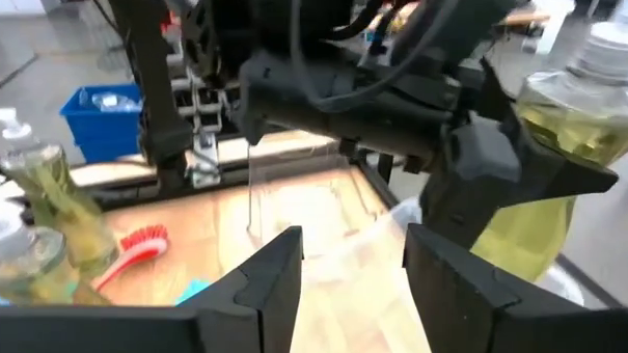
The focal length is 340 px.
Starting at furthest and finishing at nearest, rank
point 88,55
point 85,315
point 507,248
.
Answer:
point 88,55
point 507,248
point 85,315

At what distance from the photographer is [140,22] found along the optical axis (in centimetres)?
42.3

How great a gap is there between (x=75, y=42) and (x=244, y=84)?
5.320 metres

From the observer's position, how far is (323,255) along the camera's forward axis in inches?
20.50

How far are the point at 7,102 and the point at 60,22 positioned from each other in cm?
287.3

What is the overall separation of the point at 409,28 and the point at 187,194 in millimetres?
562

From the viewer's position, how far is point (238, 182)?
0.658m

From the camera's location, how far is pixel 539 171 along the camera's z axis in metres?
0.167

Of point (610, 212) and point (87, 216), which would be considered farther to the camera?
point (610, 212)

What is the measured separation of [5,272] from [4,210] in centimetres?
5.2

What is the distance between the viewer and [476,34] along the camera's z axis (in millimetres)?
165

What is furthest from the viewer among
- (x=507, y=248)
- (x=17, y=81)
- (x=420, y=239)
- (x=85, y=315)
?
(x=17, y=81)

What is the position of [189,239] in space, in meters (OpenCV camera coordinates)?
(-0.205, 0.104, 0.551)

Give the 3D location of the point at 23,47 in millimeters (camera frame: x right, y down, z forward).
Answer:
(-3542, -1575, 4080)

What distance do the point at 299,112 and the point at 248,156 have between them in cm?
52.4

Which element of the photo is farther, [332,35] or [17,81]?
[17,81]

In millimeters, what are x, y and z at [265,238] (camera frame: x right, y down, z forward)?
(-80, 102, 552)

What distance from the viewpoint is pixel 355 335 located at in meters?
0.413

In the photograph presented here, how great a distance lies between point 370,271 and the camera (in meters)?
0.494

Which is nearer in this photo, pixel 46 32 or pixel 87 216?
pixel 87 216

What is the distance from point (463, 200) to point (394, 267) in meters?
0.400

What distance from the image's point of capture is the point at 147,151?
1.843ft

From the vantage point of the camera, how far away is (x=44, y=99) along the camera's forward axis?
2.984m
